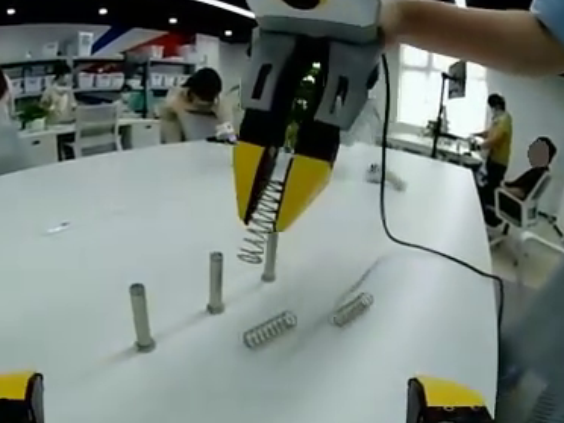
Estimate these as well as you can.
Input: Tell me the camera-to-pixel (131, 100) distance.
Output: 379.4 cm
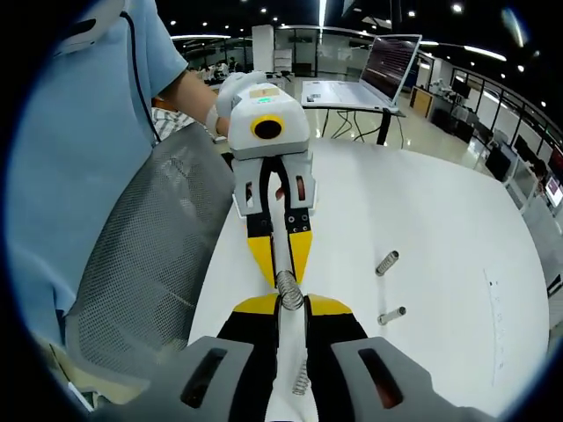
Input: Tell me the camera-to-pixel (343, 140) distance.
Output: 54.2 cm
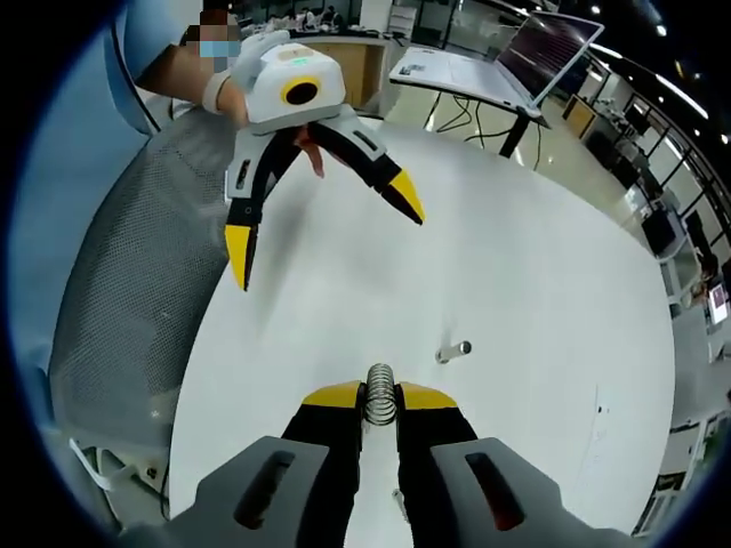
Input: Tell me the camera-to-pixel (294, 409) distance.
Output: 20.3 cm
